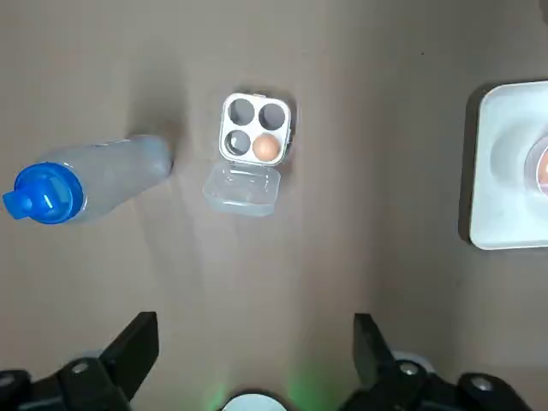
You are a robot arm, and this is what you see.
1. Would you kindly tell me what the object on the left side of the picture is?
It is a translucent bottle with a blue cap.
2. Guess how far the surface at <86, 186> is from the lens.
34.5 cm, roughly.
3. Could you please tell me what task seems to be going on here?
Moving eggs between containers
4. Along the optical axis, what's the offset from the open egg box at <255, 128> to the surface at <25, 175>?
Looks like -18.4 cm.
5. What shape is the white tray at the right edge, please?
It looks rectangular with rounded corners.
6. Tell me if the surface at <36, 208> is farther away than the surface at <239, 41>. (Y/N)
N
